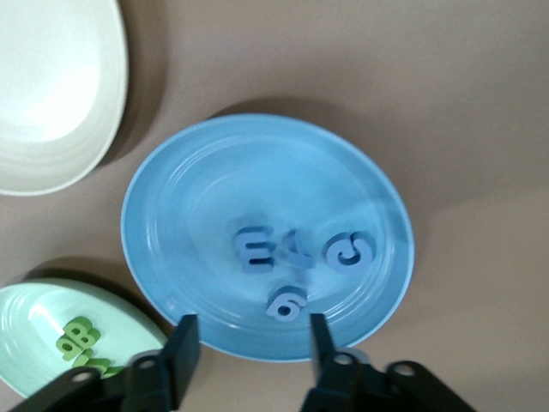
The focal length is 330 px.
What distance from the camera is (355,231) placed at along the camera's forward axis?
0.225m

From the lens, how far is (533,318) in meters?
0.251

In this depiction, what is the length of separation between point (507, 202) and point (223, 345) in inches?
9.09

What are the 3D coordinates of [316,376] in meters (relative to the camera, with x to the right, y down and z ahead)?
(0.016, 0.067, 0.132)

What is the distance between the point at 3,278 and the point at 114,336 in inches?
4.59

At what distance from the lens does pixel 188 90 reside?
0.206m

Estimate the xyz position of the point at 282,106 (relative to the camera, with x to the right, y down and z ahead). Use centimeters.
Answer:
(0.4, -6.2, 20.3)

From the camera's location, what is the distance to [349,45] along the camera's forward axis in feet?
0.602

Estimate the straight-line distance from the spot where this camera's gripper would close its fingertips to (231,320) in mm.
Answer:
116

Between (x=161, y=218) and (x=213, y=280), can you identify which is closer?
(x=161, y=218)

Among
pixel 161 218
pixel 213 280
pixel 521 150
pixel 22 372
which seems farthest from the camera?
pixel 22 372

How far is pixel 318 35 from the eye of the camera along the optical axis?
0.183 metres

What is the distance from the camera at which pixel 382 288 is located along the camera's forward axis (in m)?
0.231

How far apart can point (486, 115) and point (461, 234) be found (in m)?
0.081

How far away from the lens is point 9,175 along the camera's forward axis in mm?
241

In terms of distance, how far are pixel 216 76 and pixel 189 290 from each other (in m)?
0.161

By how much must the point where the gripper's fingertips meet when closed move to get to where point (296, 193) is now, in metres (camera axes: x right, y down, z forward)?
(0.024, -0.069, 0.057)

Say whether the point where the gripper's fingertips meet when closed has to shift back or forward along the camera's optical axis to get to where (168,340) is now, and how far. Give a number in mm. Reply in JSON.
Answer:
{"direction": "back", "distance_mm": 32}

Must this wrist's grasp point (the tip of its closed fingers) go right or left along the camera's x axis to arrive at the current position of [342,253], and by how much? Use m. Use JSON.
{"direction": "right", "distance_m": 0.057}

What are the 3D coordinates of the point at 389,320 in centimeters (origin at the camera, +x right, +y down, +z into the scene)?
(9.2, 9.3, 27.1)

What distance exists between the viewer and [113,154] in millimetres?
233

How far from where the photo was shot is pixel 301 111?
20.3 cm

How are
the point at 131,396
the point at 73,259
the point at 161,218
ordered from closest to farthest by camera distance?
the point at 131,396 → the point at 161,218 → the point at 73,259

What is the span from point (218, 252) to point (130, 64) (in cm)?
13.9

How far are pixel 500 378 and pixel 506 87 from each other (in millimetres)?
248

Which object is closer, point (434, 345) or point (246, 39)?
point (246, 39)
